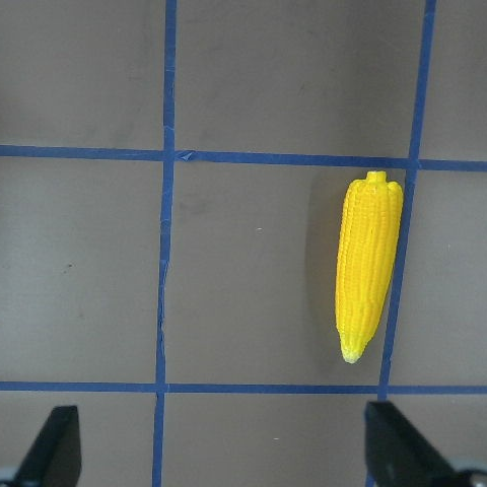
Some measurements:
Move the end effector until it points at the corn at pixel <372, 200> — how far in each direction, sideways and vertical? Roughly is fine. -> Right by 0.15 m / up by 0.07 m.
How far is the corn at pixel <372, 200> beyond where the jaws currently end, along the gripper axis? Roughly is fine. -> 0.26 m.
